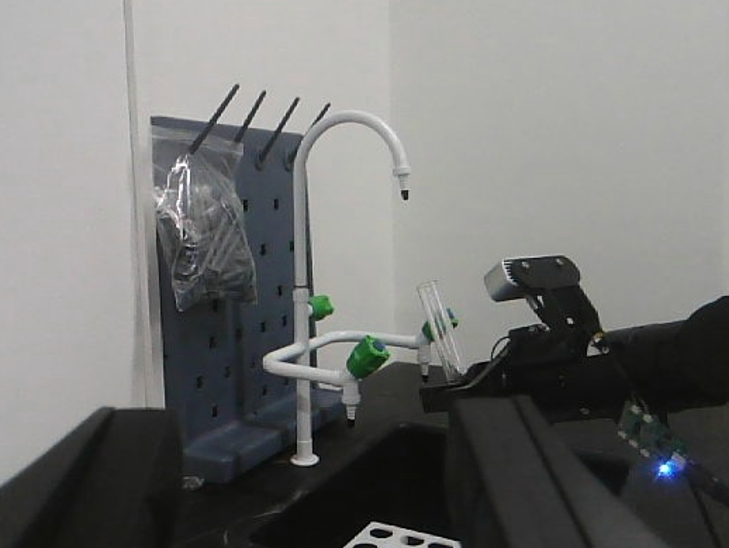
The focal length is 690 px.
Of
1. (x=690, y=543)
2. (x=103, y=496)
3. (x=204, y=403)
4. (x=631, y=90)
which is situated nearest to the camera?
(x=103, y=496)

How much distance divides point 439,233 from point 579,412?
1.21 meters

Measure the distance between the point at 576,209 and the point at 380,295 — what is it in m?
0.49

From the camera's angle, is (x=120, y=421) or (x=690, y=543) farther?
(x=690, y=543)

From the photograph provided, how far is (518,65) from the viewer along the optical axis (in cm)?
158.4

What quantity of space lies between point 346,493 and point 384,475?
0.14 meters

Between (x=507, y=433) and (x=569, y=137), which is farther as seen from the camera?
(x=569, y=137)

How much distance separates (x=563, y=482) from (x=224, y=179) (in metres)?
1.02

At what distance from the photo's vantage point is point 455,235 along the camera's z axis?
1.70 meters

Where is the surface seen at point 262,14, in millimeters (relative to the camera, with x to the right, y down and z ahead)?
(-182, -464, 1239)

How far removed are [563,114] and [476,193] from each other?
0.26 metres

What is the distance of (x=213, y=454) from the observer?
3.327 ft

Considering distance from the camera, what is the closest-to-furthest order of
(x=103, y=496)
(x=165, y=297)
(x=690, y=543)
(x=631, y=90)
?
(x=103, y=496)
(x=690, y=543)
(x=165, y=297)
(x=631, y=90)

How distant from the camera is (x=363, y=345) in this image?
892 millimetres

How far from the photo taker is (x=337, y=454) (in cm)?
114.6

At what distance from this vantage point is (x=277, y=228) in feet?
4.07

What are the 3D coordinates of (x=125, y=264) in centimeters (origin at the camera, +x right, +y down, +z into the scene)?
(-33.4, -1.3, 95.7)

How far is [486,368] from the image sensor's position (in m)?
0.56

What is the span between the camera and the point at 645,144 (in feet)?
4.91

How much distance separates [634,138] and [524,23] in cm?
34.9

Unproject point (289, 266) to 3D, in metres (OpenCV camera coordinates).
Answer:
(-0.139, -0.012, 1.280)

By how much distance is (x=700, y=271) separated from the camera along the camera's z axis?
148.8 cm

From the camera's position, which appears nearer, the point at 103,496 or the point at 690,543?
the point at 103,496
